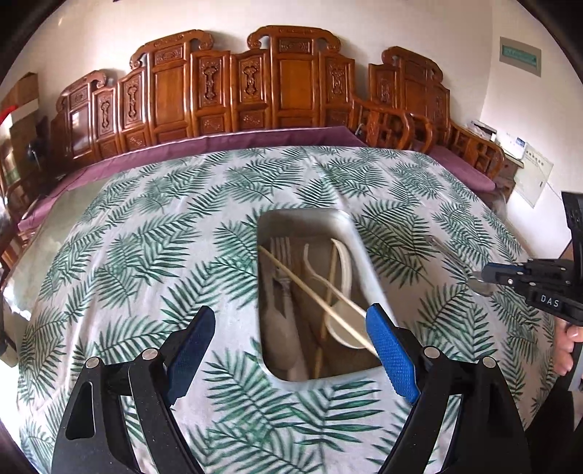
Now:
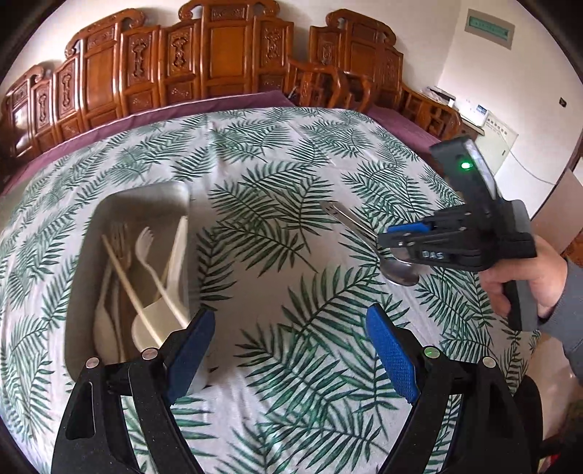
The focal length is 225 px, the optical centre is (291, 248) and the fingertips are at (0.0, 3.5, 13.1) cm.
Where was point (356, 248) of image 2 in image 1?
[452, 271]
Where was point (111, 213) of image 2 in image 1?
[267, 227]
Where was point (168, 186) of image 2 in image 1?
[328, 212]
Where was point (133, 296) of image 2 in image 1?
[320, 300]
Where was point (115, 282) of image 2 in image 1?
[282, 289]
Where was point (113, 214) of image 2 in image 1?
[270, 229]
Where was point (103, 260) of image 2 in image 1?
[259, 270]
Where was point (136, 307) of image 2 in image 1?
[326, 309]
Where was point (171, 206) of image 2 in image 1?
[323, 229]
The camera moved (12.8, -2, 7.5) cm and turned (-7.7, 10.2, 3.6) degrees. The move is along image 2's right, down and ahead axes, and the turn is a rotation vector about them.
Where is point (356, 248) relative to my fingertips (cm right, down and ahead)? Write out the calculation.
Same point in image 1: (452, 271)
Lens distortion: too large to triangulate
Estimated depth ≈ 26.2 cm
Right of the camera ≈ 7.8 cm
Down from the camera ≈ 0.0 cm
From the fingertips = (right, down, depth) - fingertips = (7.8, 0.0, 26.2) - (0.0, 3.5, 13.1) = (7.8, -3.5, 13.1) cm
Is that point where the fingertips would close? no
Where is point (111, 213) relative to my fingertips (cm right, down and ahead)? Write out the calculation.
Same point in image 1: (267, 227)
Lens distortion: too large to triangulate
Estimated depth ≈ 19.7 cm
Right of the camera ≈ -20.9 cm
Down from the camera ≈ -4.1 cm
From the fingertips = (right, down, depth) - fingertips = (-20.9, -4.1, 19.7) - (0.0, 3.5, 13.1) = (-20.9, -7.6, 6.6) cm
Is that point where the fingertips would close? no
